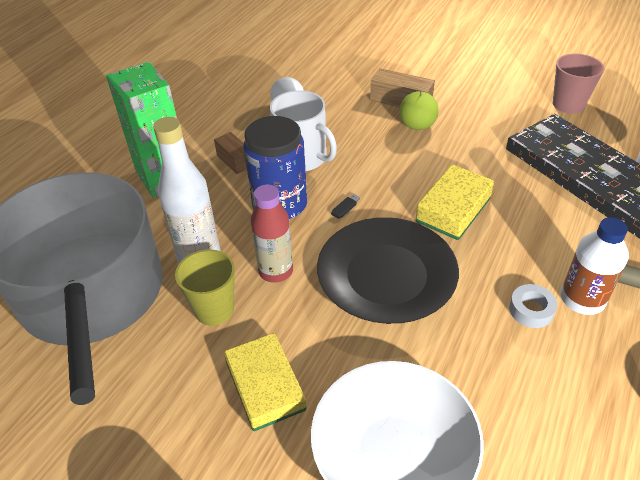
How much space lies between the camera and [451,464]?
25.76 inches

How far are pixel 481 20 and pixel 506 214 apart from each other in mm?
592

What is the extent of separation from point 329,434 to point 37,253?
489 mm

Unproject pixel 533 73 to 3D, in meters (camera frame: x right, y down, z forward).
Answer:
(0.400, -0.312, 1.183)

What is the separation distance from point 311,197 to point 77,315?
1.352 ft

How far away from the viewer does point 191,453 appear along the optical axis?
2.240ft

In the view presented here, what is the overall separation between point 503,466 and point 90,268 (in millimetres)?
584

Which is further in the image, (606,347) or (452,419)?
(606,347)

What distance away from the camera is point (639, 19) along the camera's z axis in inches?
51.68

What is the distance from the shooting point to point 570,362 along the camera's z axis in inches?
29.42

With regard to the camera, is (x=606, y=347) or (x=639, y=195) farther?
(x=639, y=195)

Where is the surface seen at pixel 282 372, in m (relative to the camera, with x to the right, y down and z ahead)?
(-0.043, 0.151, 0.721)

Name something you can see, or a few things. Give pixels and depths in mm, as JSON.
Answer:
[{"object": "block", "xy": [397, 86], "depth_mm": 1091}, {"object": "USB stick", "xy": [345, 206], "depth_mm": 934}]

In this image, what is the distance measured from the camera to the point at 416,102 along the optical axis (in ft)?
3.379

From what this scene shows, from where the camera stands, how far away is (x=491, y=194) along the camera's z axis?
0.955m

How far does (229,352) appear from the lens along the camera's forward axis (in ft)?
2.433

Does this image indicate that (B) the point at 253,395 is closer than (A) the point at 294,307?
Yes

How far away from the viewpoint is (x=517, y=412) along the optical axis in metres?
0.705
